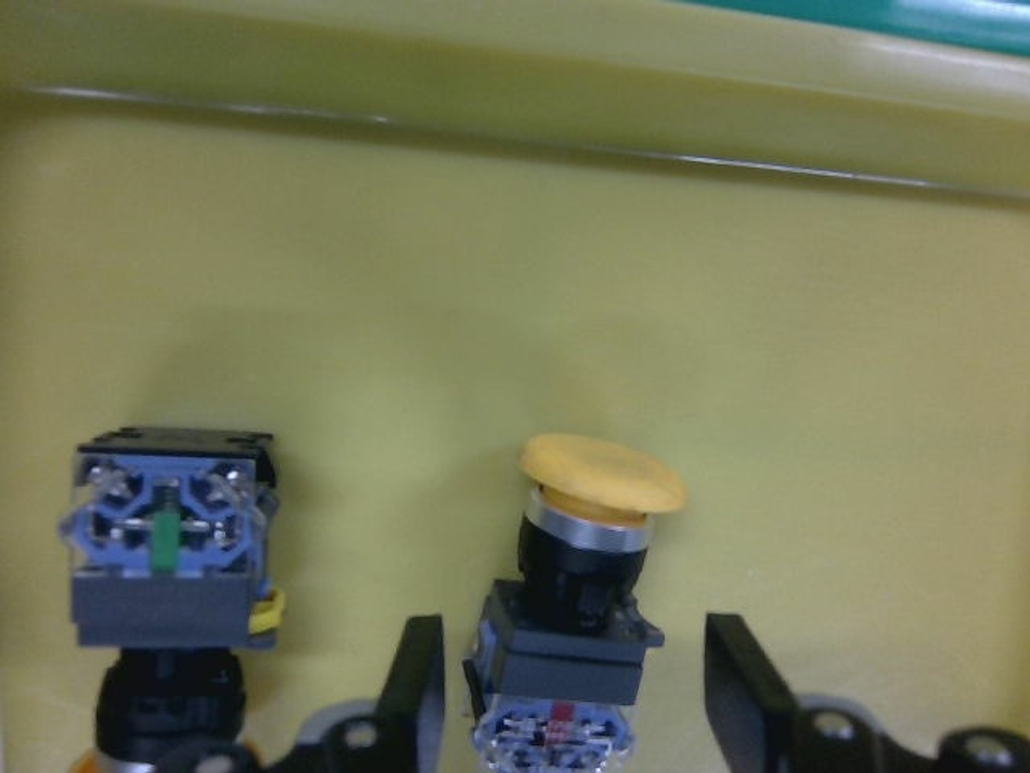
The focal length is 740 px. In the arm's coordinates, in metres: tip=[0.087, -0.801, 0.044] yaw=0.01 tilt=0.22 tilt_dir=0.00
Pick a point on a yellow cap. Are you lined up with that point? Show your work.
Yellow cap: pixel (596, 479)
Where the gripper would land: (569, 653)
Gap right in the picture ≈ 0.007 m
Gap up in the picture ≈ 0.037 m
Picture right, in the arm's axes = (cos(yaw), sin(yaw)) = (cos(0.01), sin(0.01)) = (1.000, 0.010)
Picture up, in the arm's axes = (-sin(yaw), cos(yaw)) = (-0.010, 1.000)
Move = gap right · picture right + gap up · picture up = 0.007 · (1.000, 0.010) + 0.037 · (-0.010, 1.000) = (0.007, 0.037) m
Target = tip + move = (0.087, -0.801) + (0.007, 0.037) = (0.094, -0.764) m
Length of the move = √(0.007² + 0.037²) = 0.038 m
Lined up (within 0.02 m)? 0.038 ≥ 0.02, so no
